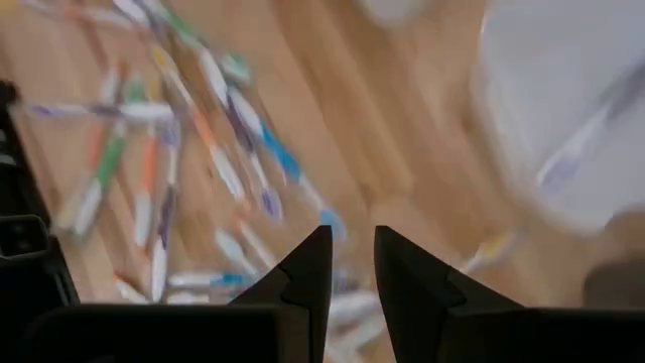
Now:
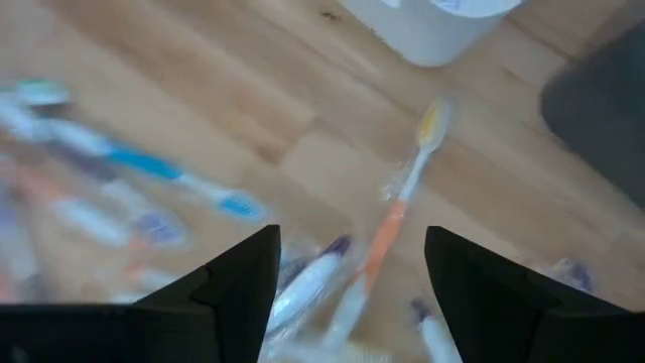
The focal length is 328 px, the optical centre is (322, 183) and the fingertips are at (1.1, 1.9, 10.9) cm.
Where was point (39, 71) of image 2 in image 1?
[241, 48]
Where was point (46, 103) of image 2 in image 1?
[235, 75]
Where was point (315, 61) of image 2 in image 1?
[438, 150]
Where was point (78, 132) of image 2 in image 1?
[245, 106]
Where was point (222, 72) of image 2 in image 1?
[366, 118]
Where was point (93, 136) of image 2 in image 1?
[252, 113]
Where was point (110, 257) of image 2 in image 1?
[226, 201]
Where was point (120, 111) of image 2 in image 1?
[280, 106]
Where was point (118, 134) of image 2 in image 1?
[267, 119]
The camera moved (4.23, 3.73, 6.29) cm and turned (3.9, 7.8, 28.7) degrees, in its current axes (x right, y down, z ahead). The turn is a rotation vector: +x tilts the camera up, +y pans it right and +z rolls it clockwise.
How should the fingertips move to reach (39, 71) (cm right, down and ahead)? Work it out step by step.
Same point in image 1: (241, 48)
Lens distortion: small
Corrected for the turn = (241, 48) rotated by (-3.9, -7.8, -28.7) degrees = (143, 134)
Parallax in x = 143 − 39 = 104 px
Pixels from centre = 143 − 322 = -179 px
Depth = (focal length × move right − pixels from centre × move ahead) / parallax = (328 × 4.23 − (-179) × 6.29) / 104 = (1387.44 − (-1125.91)) / 104 = 2513.35 / 104 = 24.2 cm
Right of the camera ≈ -21.1 cm
Down from the camera ≈ -8.3 cm
Offset = (right, down, depth) − fingertips = (-21.1, -8.3, 24.2) − (1.1, 1.9, 10.9) = (-22.2, -10.2, 13.3) cm
Between the fingers? no
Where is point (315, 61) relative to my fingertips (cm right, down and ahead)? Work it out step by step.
Same point in image 1: (438, 150)
Lens distortion: small
Corrected for the turn = (438, 150) rotated by (-3.9, -7.8, -28.7) degrees = (368, 134)
Parallax in y = 134 − 61 = 73 px
Pixels from centre = 134 − 183 = -49 px
Depth = (focal length × move down − pixels from centre × move ahead) / parallax = (328 × 3.73 − (-49) × 6.29) / 73 = (1223.44 − (-308.21)) / 73 = 1531.65 / 73 = 21.0 cm
Right of the camera = (x − centre x) × depth / focal length = (315 − 322) × 21.0 / 328 = -0.4 cm
Down from the camera = (y − centre y) × depth / focal length = (61 − 183) × 21.0 / 328 = -7.8 cm
Offset = (right, down, depth) − fingertips = (-0.4, -7.8, 21.0) − (1.1, 1.9, 10.9) = (-1.5, -9.7, 10.1) cm
Between the fingers? no
